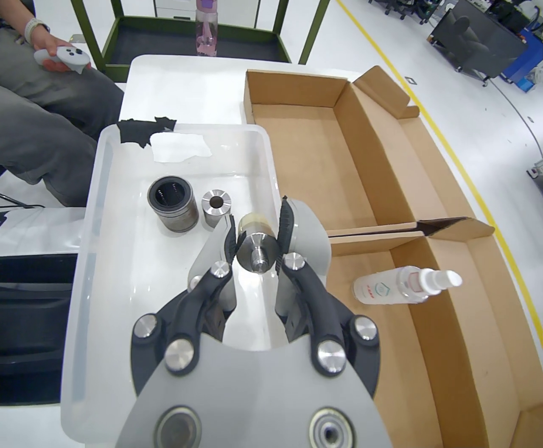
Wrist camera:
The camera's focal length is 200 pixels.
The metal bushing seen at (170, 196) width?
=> 4.9cm.
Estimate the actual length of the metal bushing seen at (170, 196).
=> 7.7cm.
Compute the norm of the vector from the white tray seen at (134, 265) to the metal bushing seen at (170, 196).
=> 10.3cm.
